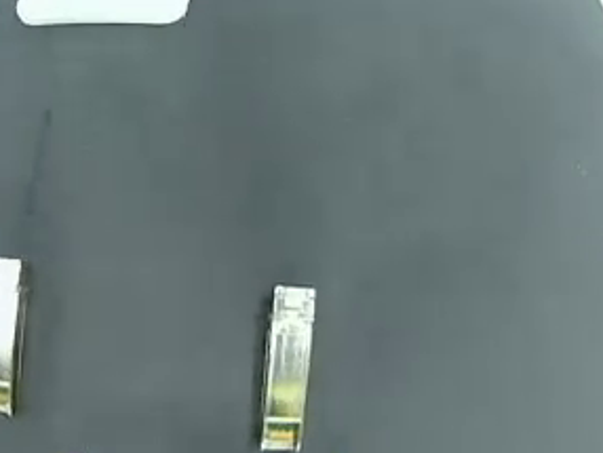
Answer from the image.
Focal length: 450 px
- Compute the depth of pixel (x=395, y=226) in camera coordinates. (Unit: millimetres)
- 172 mm
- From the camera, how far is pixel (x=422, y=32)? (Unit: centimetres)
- 20.1 cm
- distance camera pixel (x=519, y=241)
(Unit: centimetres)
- 18.4 cm
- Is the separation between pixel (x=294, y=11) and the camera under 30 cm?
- Yes
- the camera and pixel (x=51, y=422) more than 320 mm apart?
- No
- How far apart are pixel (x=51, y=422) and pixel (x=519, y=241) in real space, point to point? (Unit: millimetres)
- 207 mm
